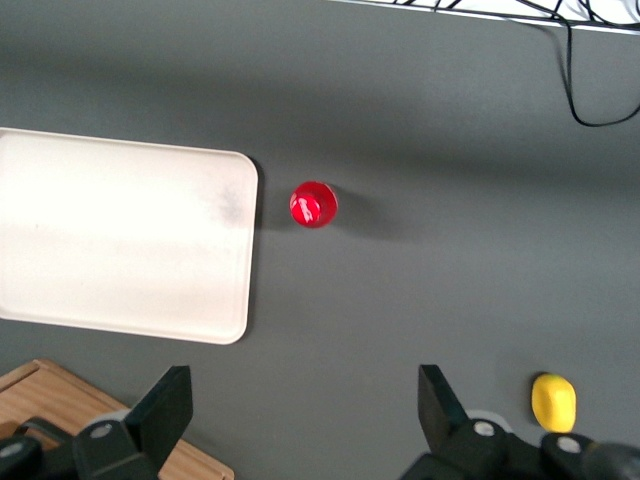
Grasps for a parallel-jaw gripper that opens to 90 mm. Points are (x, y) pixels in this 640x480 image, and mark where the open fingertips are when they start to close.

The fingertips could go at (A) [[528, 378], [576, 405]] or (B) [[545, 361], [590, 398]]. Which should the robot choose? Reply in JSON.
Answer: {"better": "A", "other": "slips"}

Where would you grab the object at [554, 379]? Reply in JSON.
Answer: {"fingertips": [[520, 402], [580, 393]]}

